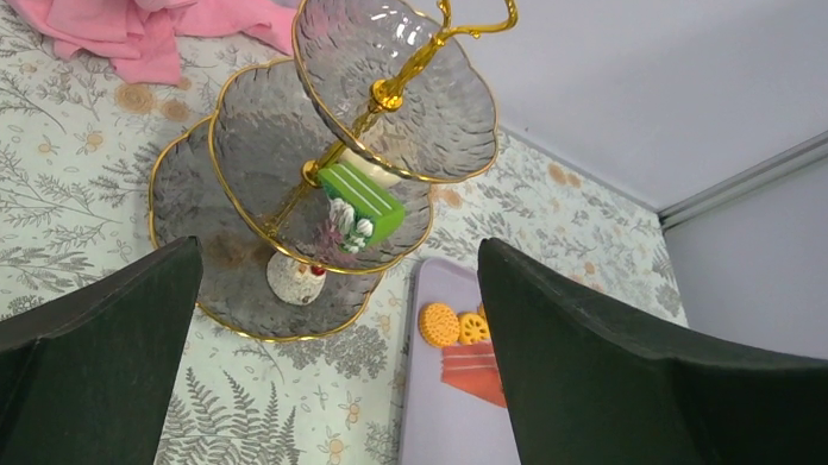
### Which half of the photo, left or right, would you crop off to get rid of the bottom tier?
Left

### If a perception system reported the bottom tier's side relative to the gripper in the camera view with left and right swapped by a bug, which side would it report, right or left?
Right

